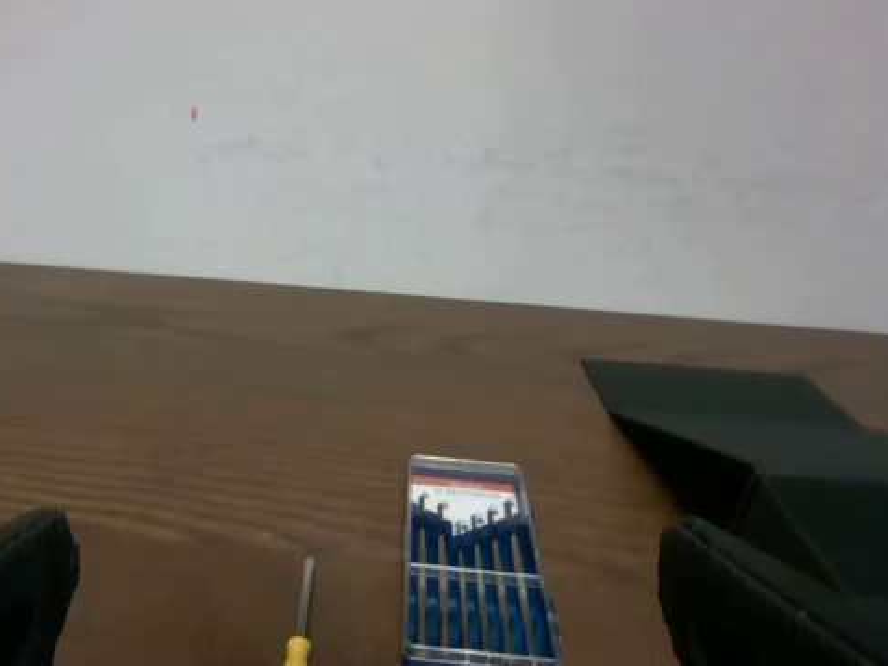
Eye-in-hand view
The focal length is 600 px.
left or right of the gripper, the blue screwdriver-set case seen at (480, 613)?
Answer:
right
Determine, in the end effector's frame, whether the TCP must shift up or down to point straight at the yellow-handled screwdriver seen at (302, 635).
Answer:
down
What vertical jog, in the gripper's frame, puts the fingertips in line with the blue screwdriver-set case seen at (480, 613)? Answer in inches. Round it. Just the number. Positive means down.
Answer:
7
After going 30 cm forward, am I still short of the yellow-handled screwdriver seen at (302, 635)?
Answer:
No
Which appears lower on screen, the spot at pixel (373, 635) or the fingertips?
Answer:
The spot at pixel (373, 635)
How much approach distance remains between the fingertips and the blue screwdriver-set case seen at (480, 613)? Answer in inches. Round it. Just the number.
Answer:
5
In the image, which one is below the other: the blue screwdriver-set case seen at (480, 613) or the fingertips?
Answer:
The blue screwdriver-set case seen at (480, 613)
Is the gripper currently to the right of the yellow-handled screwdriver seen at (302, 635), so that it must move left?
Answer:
Yes
